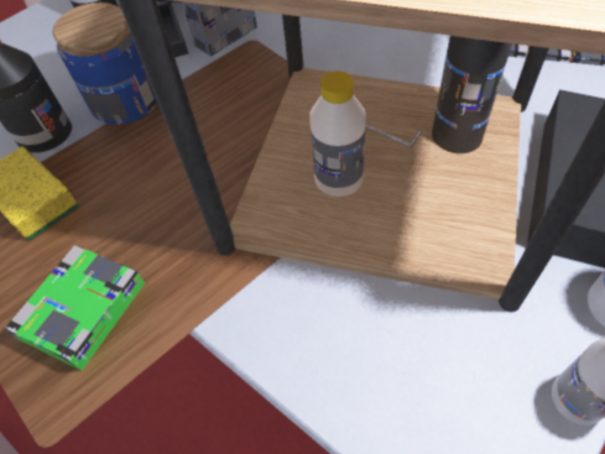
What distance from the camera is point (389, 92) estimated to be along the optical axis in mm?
649

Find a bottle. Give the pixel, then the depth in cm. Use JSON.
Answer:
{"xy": [338, 136], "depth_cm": 48.7}

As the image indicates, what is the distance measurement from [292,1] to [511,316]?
357 millimetres

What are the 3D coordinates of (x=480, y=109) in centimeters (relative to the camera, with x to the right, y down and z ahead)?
(18.5, -12.2, 52.9)

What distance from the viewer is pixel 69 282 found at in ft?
1.691

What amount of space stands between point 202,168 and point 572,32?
289 millimetres

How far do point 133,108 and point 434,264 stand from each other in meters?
0.403

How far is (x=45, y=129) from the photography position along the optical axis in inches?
24.68

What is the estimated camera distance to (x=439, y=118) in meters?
0.565

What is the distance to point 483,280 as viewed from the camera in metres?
0.499

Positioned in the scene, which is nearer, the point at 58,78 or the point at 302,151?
the point at 302,151

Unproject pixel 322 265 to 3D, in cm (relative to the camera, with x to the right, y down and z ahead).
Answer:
(2.0, 3.9, 53.6)

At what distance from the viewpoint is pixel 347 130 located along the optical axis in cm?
48.4

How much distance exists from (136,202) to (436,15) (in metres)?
0.423

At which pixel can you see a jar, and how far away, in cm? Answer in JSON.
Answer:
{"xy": [104, 62], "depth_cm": 58.3}

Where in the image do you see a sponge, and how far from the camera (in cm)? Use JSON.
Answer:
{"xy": [26, 192], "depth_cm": 57.2}

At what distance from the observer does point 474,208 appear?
21.43 inches

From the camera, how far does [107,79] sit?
1.974 feet

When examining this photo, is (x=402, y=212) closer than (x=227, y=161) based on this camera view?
Yes

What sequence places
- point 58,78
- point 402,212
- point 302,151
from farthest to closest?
point 58,78
point 302,151
point 402,212
